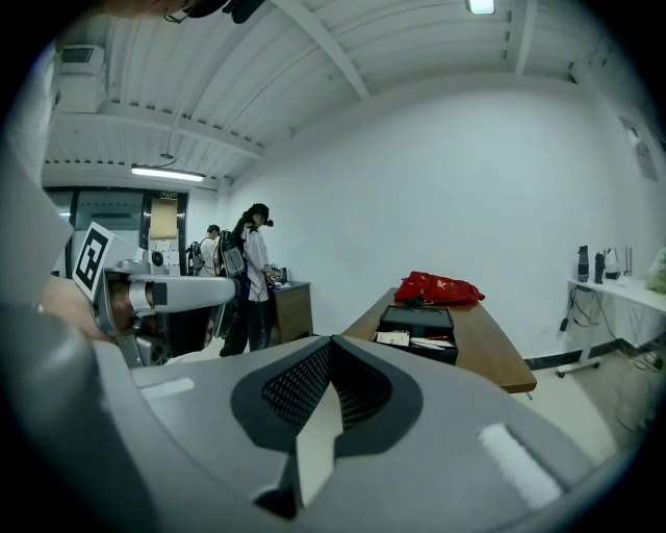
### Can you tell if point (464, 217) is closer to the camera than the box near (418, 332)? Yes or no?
No.

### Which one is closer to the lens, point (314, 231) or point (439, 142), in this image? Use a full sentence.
For point (314, 231) versus point (439, 142), closer to the camera is point (439, 142).

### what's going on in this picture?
it's a fisheye view from a gripper in a white-walled room, with a wooden table holding a red cloth item and an open black box, and people wearing backpacks standing in the background.

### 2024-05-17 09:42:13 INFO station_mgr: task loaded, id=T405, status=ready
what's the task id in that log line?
the task id is T405.

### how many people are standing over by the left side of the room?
there are two people standing there.

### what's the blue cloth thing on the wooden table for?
the cloth thing on the table is actually red, not blue, and i can't tell what it's for.

